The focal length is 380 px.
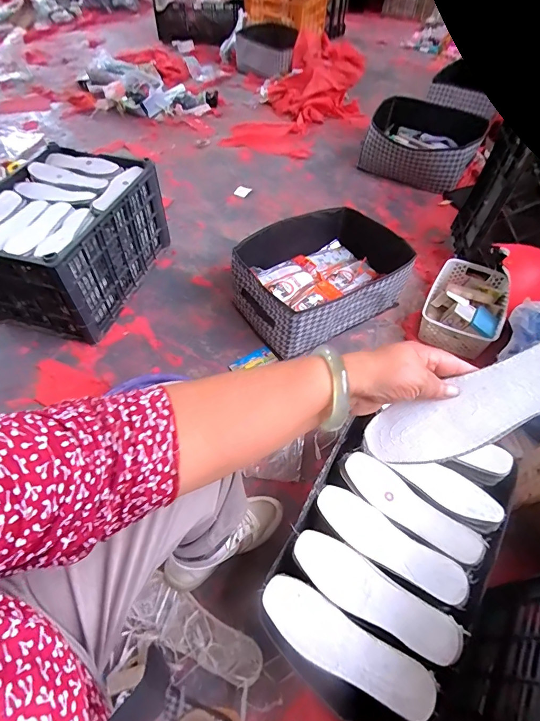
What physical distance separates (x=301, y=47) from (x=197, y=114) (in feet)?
2.31

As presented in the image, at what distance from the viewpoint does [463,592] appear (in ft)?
1.75

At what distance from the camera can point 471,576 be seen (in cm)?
55.8

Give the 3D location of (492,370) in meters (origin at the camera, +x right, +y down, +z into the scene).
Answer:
(0.202, 0.009, 0.347)

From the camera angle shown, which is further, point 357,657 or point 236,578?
point 236,578

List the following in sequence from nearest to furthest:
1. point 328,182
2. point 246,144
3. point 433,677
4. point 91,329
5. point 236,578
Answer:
point 433,677
point 236,578
point 91,329
point 328,182
point 246,144

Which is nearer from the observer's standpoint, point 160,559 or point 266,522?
point 160,559

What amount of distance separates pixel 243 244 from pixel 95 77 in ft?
5.74

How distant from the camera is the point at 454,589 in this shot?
0.54 meters

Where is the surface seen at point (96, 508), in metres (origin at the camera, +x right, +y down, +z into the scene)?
(-0.116, 0.099, 0.247)

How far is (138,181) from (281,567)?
101.5 cm

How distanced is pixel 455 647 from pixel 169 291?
1038 millimetres

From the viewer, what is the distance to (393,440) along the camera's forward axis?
0.38 metres

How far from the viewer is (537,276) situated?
1032mm

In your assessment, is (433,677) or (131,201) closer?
(433,677)

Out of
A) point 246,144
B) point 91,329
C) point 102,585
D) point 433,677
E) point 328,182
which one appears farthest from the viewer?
point 246,144

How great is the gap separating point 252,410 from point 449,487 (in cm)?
48.9

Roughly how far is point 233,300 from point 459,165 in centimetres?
112.8

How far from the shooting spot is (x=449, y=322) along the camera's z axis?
1025 mm

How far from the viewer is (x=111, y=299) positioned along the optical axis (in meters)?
1.09

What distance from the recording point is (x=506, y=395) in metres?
0.34

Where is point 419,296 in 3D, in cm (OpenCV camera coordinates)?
(46.5, -19.9, 119.1)

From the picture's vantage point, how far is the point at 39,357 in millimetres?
995
